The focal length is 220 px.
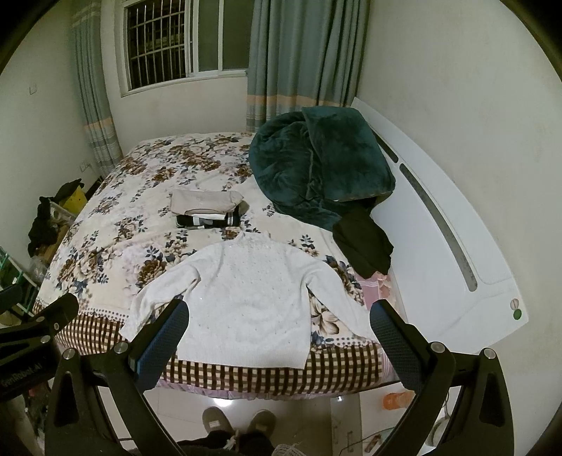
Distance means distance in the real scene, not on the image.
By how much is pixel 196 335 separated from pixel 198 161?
1.086m

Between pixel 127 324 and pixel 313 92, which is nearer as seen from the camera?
pixel 127 324

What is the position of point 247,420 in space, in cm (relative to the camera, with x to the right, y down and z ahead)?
(-14.7, 87.1, 74.8)

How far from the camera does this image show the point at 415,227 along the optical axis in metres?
0.745

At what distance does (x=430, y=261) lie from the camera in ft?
2.087

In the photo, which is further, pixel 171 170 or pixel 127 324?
pixel 171 170

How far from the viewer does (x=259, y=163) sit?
1085 mm

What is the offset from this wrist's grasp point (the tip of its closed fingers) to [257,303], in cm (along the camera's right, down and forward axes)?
(-7.3, 18.6, 57.4)

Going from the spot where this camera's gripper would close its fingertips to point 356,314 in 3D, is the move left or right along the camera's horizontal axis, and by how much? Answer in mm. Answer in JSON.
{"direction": "right", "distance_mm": 274}

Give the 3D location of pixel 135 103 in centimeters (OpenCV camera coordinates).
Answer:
(-139.5, -130.9, 146.0)

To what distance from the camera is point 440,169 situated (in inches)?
23.80

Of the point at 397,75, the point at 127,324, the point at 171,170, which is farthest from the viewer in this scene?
the point at 171,170

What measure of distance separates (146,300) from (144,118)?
6.225 feet

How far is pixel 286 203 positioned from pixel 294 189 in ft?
0.249

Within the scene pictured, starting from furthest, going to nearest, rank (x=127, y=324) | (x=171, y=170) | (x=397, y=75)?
(x=171, y=170) > (x=397, y=75) > (x=127, y=324)

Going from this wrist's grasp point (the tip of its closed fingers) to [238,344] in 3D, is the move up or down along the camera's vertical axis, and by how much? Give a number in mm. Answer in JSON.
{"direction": "down", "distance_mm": 297}

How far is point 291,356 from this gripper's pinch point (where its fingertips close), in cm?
57.1

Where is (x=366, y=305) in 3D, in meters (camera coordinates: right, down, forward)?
(0.326, 0.254, 0.731)

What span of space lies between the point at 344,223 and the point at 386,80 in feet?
3.145

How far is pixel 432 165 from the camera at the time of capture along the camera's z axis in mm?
652

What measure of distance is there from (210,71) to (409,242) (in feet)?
6.511

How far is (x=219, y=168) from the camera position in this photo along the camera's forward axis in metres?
1.223

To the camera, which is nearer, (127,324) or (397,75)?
(127,324)

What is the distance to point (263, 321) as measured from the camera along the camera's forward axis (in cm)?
66.0

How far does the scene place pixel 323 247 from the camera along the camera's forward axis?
2.951ft

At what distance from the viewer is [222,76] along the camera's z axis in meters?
1.418

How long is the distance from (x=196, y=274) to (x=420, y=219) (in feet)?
2.911
